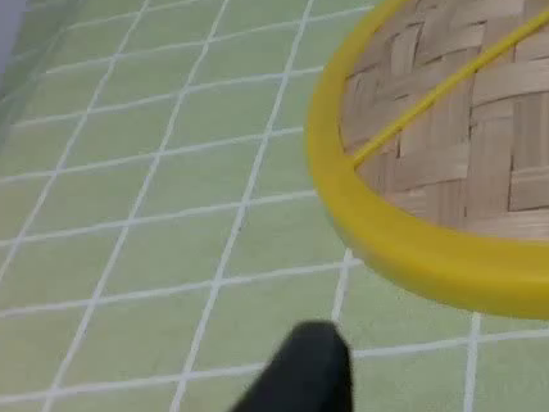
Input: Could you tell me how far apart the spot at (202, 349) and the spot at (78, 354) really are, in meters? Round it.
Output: 0.05m
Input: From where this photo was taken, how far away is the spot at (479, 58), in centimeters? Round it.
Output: 39cm
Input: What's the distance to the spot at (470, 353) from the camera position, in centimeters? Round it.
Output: 33cm
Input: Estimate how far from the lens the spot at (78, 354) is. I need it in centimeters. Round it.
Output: 40cm
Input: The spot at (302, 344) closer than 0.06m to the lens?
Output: No
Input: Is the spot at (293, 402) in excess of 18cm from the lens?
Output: No
